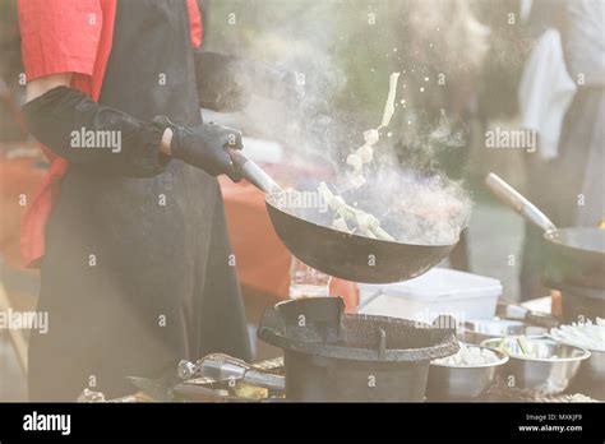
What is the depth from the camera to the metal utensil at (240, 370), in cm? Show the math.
Edges: (197, 365), (285, 379)
Physical size across the view ≈ 20.0 cm
Apparent size = √((285 − 197)² + (379 − 365)²) = 89 px
Focal length ≈ 1890 px
Distance from the camera = focal length × physical size ÷ apparent size = 1890 × 20.0 ÷ 89 = 424.7 cm
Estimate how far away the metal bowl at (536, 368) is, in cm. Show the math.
Edges: (481, 343), (579, 367)
Physical size across the view ≈ 23.5 cm
Apparent size = √((579 − 481)² + (367 − 343)²) = 101 px
Distance from the camera = focal length × physical size ÷ apparent size = 1890 × 23.5 ÷ 101 = 439.8 cm
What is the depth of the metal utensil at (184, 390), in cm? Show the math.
Edges: (128, 381), (228, 395)
Physical size across the view ≈ 22.5 cm
Apparent size = √((228 − 128)² + (395 − 381)²) = 101 px
Distance from the camera = focal length × physical size ÷ apparent size = 1890 × 22.5 ÷ 101 = 421.0 cm
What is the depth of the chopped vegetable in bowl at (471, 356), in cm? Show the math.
Edges: (436, 359), (502, 359)
Physical size across the view ≈ 15.4 cm
Apparent size = 502 − 436 = 66 px
Distance from the camera = focal length × physical size ÷ apparent size = 1890 × 15.4 ÷ 66 = 441.0 cm
